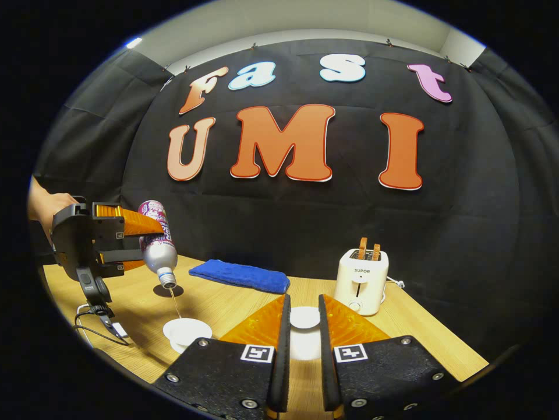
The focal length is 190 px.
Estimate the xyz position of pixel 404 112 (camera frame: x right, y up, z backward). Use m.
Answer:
(0.414, 0.389, -0.455)

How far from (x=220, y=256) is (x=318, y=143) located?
2.101 ft

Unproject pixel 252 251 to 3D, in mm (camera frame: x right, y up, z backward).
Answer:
(-108, -180, -710)

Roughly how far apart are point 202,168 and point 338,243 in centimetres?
65.6

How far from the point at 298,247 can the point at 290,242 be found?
0.036 meters

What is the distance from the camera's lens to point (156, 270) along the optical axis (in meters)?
0.256

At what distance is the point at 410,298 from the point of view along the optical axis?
387mm

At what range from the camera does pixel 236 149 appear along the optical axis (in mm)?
696

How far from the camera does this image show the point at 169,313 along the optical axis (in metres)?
0.342

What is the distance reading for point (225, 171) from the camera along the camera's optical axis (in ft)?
2.355

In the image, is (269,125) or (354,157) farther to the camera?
(269,125)

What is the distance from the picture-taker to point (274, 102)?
25.21 inches

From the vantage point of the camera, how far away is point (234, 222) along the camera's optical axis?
0.721 metres

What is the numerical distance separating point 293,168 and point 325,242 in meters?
0.307

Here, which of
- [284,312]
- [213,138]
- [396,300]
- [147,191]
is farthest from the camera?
[147,191]

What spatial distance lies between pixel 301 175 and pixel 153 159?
0.927 metres

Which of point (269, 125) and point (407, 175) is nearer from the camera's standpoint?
point (407, 175)

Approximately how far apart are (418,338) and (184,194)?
1.012 m

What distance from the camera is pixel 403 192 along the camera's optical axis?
0.490 m

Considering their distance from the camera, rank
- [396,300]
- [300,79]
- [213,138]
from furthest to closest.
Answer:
[213,138], [300,79], [396,300]

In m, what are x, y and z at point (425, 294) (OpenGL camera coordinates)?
(0.519, -0.349, -0.456)

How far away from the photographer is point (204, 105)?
0.770 meters

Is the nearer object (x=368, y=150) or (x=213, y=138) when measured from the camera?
(x=368, y=150)
